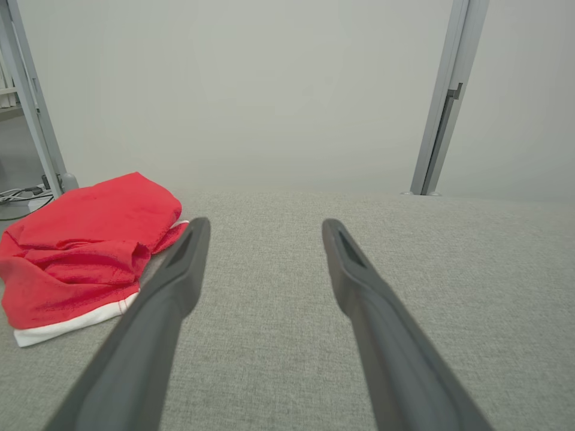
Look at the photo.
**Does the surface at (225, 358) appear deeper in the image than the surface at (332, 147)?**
No.

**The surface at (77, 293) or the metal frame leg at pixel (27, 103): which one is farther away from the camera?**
The metal frame leg at pixel (27, 103) is more distant.

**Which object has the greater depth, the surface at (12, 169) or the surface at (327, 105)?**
the surface at (12, 169)

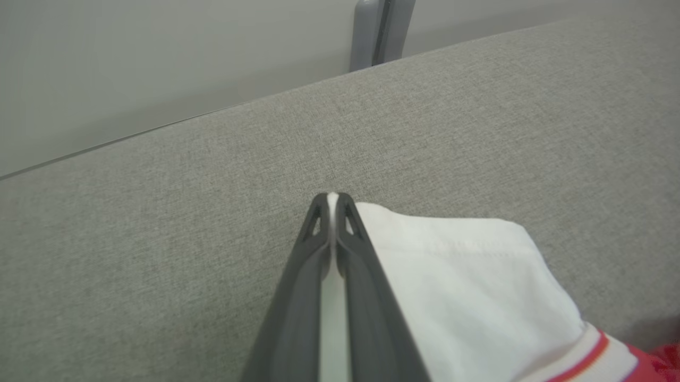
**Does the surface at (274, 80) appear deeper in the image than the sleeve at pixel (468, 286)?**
Yes.

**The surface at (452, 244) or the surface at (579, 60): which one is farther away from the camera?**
The surface at (579, 60) is more distant.

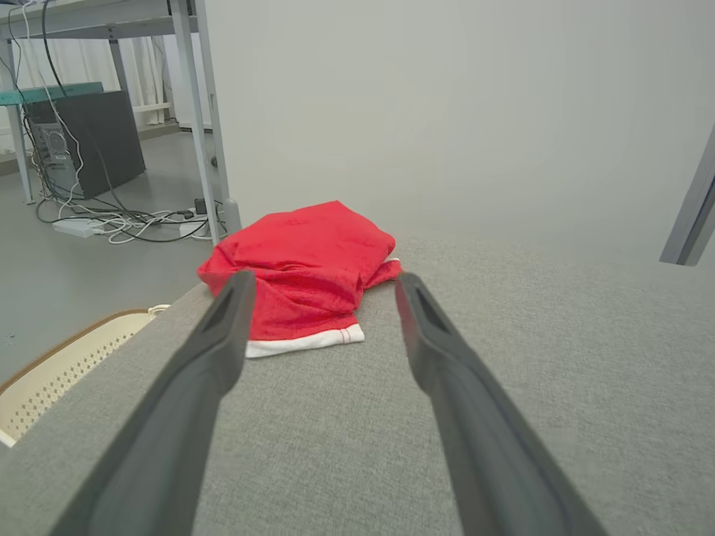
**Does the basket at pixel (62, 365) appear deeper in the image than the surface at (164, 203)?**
No.

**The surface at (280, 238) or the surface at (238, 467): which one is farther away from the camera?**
The surface at (280, 238) is more distant.

